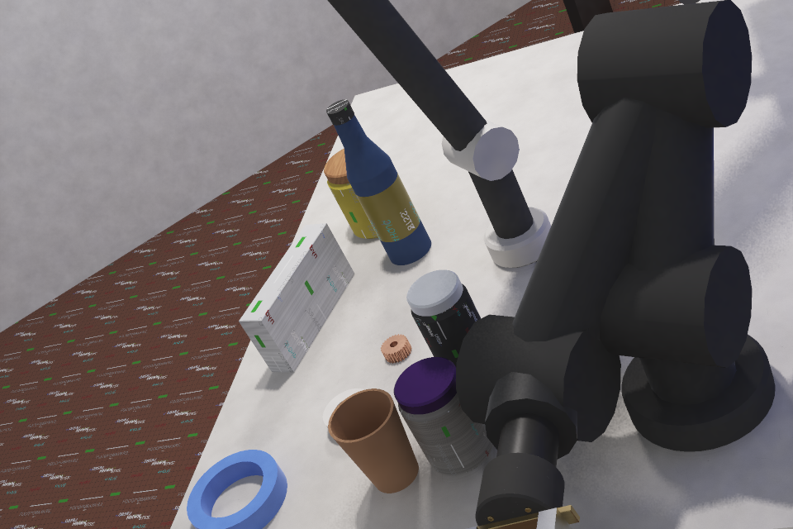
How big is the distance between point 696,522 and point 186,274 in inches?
105.06

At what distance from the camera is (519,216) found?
127.4cm

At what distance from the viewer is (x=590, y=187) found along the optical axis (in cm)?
91.9

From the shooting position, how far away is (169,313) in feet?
10.700

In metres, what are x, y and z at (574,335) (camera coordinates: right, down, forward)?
(0.155, 0.061, 0.930)

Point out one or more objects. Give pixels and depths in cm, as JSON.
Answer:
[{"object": "cup", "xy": [379, 448], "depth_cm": 104.4}, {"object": "box", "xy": [297, 298], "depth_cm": 132.9}]

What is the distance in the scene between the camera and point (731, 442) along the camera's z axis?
962 millimetres

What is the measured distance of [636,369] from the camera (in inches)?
40.80

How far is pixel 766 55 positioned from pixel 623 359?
0.570 m

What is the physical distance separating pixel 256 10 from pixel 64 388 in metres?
1.369

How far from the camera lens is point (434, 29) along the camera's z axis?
384.4 cm

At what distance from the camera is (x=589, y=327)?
36.93 inches

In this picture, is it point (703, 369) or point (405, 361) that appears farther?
point (405, 361)

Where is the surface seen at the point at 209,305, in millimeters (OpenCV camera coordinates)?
(-560, 122, 3204)

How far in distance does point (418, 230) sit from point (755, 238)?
424 mm

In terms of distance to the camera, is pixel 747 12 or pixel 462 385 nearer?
pixel 462 385

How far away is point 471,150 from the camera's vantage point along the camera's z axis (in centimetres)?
120.3

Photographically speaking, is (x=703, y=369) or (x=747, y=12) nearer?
(x=703, y=369)
